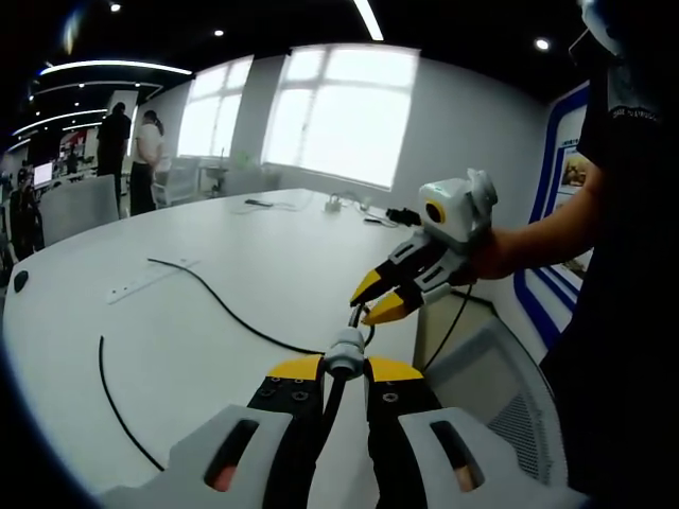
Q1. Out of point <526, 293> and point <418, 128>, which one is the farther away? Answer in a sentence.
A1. Between point <526, 293> and point <418, 128>, the object deeper in the scene is point <418, 128>.

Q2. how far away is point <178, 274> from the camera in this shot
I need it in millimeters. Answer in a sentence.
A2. The distance from the camera to point <178, 274> is 450 mm.

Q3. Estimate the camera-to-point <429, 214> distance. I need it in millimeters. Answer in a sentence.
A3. The depth of point <429, 214> is 230 mm.

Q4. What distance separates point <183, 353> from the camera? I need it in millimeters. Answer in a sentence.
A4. Point <183, 353> is at a depth of 268 mm.

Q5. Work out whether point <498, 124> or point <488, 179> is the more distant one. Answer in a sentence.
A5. Of point <498, 124> and point <488, 179>, the one farther from the camera is point <498, 124>.

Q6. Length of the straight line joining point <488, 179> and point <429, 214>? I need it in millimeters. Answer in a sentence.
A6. distance from point <488, 179> to point <429, 214> is roughly 78 mm

